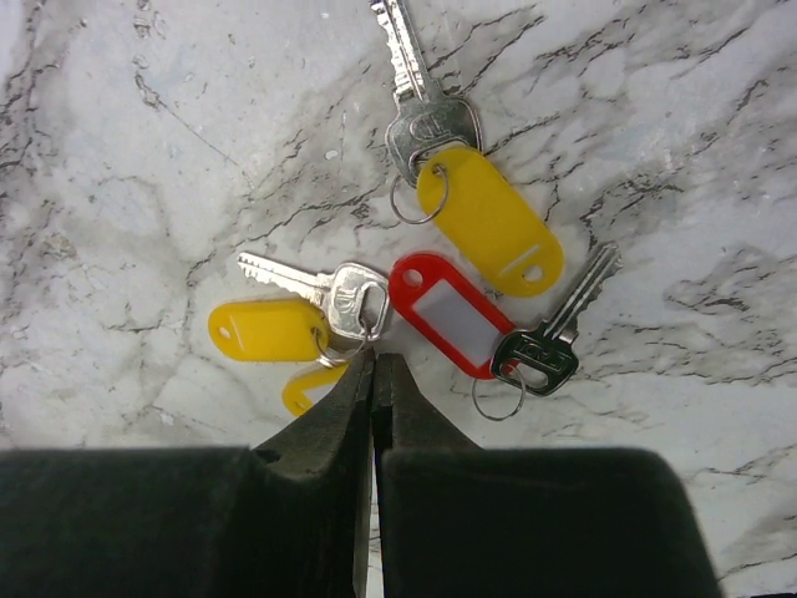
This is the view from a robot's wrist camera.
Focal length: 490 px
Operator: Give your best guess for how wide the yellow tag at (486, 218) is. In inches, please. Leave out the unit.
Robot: 0.9
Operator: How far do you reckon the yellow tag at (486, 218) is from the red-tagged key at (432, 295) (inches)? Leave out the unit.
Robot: 1.1
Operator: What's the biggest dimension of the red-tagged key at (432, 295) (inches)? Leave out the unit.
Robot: 1.6
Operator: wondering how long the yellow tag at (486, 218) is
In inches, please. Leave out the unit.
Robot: 1.9
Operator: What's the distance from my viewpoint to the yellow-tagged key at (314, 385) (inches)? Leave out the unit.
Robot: 6.9
